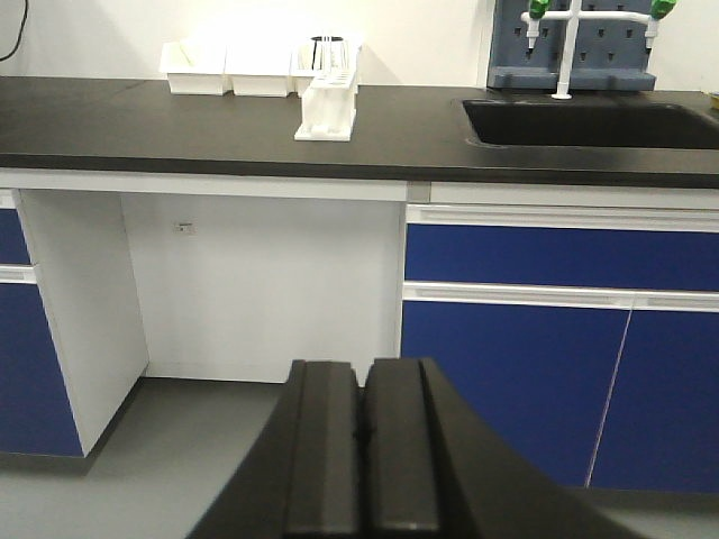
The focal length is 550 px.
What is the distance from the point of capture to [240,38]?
1522mm

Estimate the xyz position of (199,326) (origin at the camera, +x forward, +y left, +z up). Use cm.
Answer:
(146.0, 41.9, -19.2)

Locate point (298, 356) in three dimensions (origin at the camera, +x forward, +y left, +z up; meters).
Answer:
(1.474, 0.163, -0.275)

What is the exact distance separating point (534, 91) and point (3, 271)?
48.82 inches

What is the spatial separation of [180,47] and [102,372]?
81.4 cm

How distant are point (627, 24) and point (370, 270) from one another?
0.896 meters

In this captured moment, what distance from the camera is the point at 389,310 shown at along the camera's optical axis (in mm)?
1384

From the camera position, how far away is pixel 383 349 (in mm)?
1438

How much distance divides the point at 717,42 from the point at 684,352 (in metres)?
0.923

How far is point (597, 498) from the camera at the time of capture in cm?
120.6

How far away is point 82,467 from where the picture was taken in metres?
1.276

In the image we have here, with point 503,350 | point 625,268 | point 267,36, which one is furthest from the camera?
point 267,36

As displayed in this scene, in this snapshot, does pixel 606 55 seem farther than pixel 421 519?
Yes

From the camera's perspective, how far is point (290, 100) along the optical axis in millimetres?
1308

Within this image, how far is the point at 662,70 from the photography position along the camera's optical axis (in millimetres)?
1488

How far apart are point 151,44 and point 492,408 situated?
129.7 centimetres

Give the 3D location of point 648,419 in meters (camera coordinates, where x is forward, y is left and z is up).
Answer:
(1.051, -0.541, -0.312)

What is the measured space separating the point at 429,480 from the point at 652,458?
1208mm

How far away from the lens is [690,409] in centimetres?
103.5

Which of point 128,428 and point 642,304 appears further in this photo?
point 128,428

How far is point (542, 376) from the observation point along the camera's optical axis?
3.369 feet

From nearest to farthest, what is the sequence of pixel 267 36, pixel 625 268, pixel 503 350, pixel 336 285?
pixel 625 268
pixel 503 350
pixel 336 285
pixel 267 36

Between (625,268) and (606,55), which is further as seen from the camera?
(606,55)
